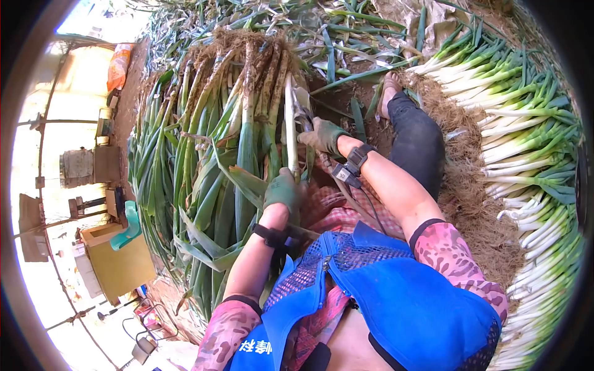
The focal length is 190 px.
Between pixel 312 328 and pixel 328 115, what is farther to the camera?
pixel 328 115

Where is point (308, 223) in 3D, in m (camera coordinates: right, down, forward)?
(0.020, 0.083, 0.482)

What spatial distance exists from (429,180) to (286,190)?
1.032 ft

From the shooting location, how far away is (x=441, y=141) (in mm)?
327

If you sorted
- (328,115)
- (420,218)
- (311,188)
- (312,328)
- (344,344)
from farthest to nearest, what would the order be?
(328,115), (311,188), (420,218), (312,328), (344,344)

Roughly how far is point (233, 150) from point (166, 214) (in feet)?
1.54

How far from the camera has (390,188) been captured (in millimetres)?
329

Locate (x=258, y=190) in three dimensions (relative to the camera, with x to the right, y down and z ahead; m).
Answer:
(-0.099, 0.000, 0.442)

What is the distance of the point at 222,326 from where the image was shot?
192 millimetres

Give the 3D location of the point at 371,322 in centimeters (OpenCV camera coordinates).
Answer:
(7.0, 13.1, 14.5)

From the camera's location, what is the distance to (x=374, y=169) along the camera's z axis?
1.136 ft

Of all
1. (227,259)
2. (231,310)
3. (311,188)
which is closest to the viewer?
(231,310)

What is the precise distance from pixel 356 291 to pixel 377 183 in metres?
0.23

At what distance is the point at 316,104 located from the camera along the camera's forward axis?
2.585 feet

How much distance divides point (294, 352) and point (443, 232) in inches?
9.95

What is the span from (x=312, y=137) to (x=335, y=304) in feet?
1.12

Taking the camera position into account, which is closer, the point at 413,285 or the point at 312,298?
the point at 413,285

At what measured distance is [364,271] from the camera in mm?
212

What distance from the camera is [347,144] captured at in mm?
379

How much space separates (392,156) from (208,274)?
577 millimetres

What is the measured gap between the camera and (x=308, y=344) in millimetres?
146

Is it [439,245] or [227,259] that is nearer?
[439,245]

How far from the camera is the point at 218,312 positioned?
0.23m
